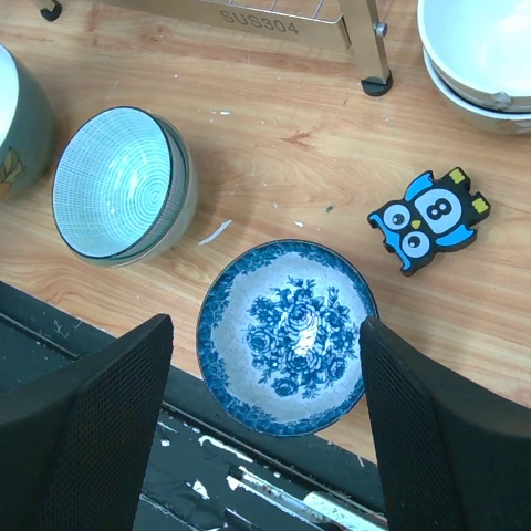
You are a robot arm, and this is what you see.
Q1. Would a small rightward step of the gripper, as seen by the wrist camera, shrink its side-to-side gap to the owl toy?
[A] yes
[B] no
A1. [A]

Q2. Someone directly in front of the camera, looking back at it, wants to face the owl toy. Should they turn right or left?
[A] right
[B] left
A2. [B]

